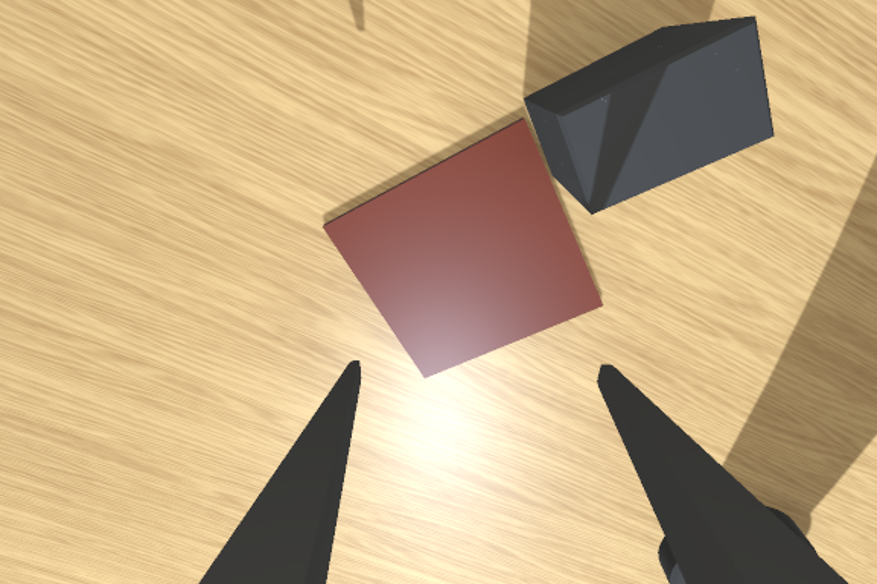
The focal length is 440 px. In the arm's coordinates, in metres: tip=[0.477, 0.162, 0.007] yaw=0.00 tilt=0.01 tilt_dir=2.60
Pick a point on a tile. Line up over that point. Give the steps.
Tile: pixel (468, 253)
Where the gripper would land: (462, 256)
Gap right in the picture ≈ 0.003 m
Gap up in the picture ≈ 0.002 m
Picture right, in the arm's axes = (cos(yaw), sin(yaw)) = (cos(0.00), sin(0.00)) = (1.000, 0.000)
Picture up, in the arm's axes = (-sin(yaw), cos(yaw)) = (0.000, 1.000)
Move = gap right × picture right + gap up × picture up = 0.003 × (1.000, 0.000) + 0.002 × (0.000, 1.000) = (0.003, 0.002) m
Target = tip + move = (0.477, 0.162) + (0.003, 0.002) = (0.480, 0.164) m
Distance to move = √(0.003² + 0.002²) = 0.004 m
Lined up before the move (within 0.02 m)? 0.004 < 0.02, so yes
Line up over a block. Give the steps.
Block: pixel (653, 110)
Where the gripper would land: (462, 256)
Gap right in the picture ≈ 0.050 m
Gap up in the picture ≈ 0.072 m
Picture right, in the arm's axes = (cos(yaw), sin(yaw)) = (cos(0.00), sin(0.00)) = (1.000, 0.000)
Picture up, in the arm's axes = (-sin(yaw), cos(yaw)) = (0.000, 1.000)
Move = gap right × picture right + gap up × picture up = 0.050 × (1.000, 0.000) + 0.072 × (0.000, 1.000) = (0.050, 0.072) m
Target = tip + move = (0.477, 0.162) + (0.050, 0.072) = (0.527, 0.234) m
Distance to move = √(0.050² + 0.072²) = 0.088 m
Lined up before the move (within 0.02 m)? 0.088 ≥ 0.02, so no
